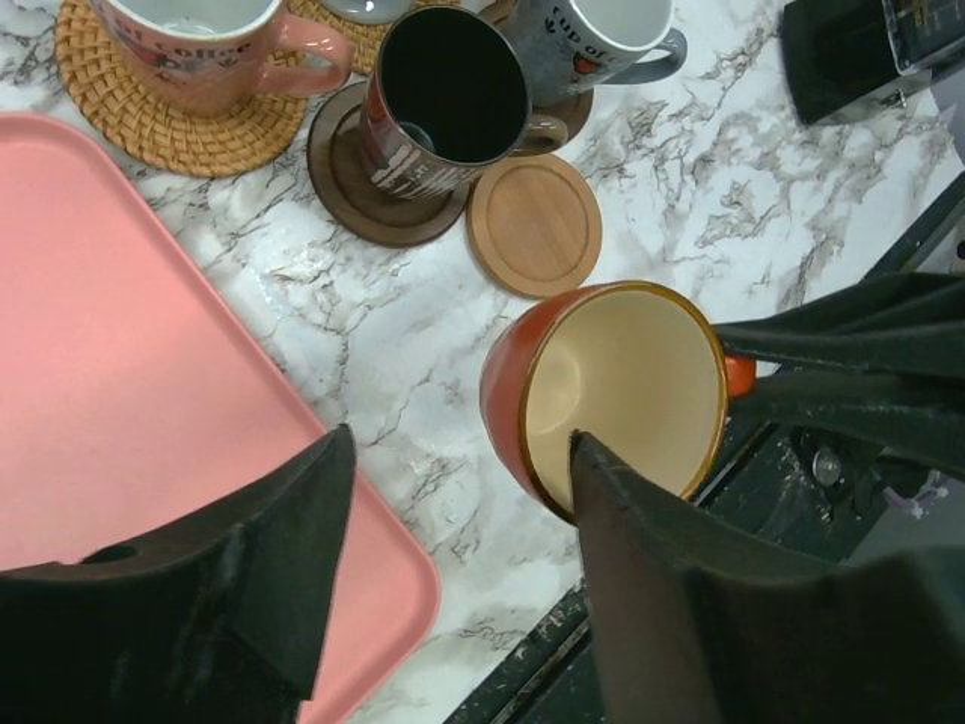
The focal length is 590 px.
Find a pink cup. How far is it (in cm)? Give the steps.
Position in the image: (199, 53)
Opposite edges: (125, 58), (350, 58)
Span in pixels = 350 - 125 = 225 px
Physical span ≈ 8.3 cm
Distance from the camera = focal length × physical span / span in pixels = 590 × 8.3 / 225 = 21.8 cm
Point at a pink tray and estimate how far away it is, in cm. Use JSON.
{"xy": [145, 408], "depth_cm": 26.6}
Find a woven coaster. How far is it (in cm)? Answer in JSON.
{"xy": [238, 142], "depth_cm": 28.3}
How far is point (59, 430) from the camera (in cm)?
25.2
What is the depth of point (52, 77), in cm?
25.9
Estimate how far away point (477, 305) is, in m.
0.339
